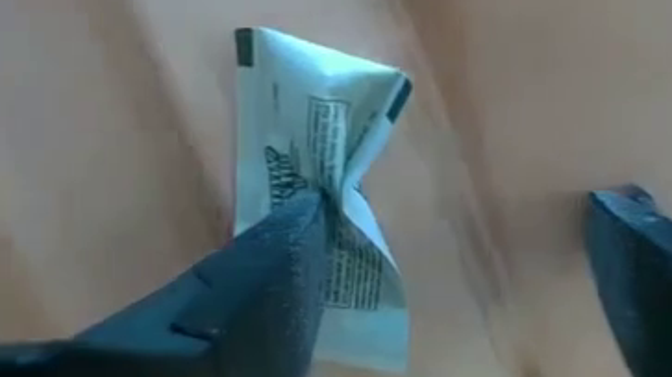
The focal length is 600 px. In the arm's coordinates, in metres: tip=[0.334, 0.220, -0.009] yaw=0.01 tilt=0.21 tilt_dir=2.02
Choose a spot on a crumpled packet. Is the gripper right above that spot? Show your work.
Crumpled packet: pixel (284, 117)
Spot straight below the gripper: (463, 213)
Error right in the image ≈ -0.031 m
Error up in the image ≈ 0.017 m
Image right, in the arm's axes = (cos(yaw), sin(yaw)) = (cos(0.01), sin(0.01)) = (1.000, 0.010)
Image up, in the arm's axes = (-sin(yaw), cos(yaw)) = (-0.010, 1.000)
Move = error right × image right + error up × image up = -0.031 × (1.000, 0.010) + 0.017 × (-0.010, 1.000) = (-0.031, 0.017) m
New position = tip + move = (0.334, 0.220) + (-0.031, 0.017) = (0.303, 0.237) m
Distance to move = √((-0.031)² + 0.017²) = 0.035 m
Lined up (within 0.02 m)? 0.035 ≥ 0.02, so no
